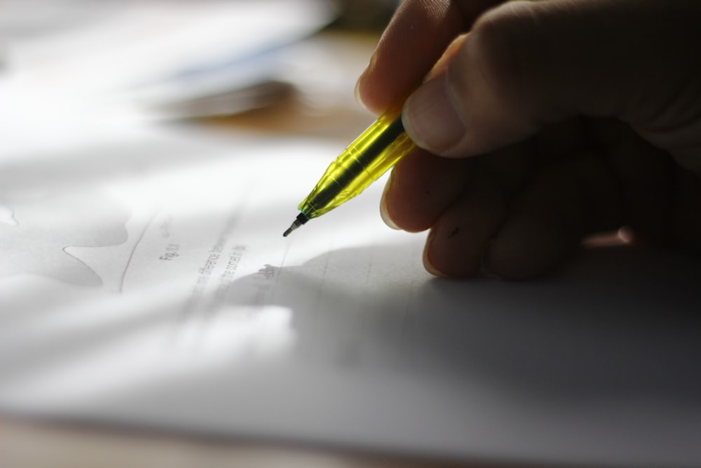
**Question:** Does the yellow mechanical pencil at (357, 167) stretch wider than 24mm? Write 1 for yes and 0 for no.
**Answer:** 0

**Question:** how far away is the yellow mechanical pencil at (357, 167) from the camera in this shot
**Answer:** ~24.1cm

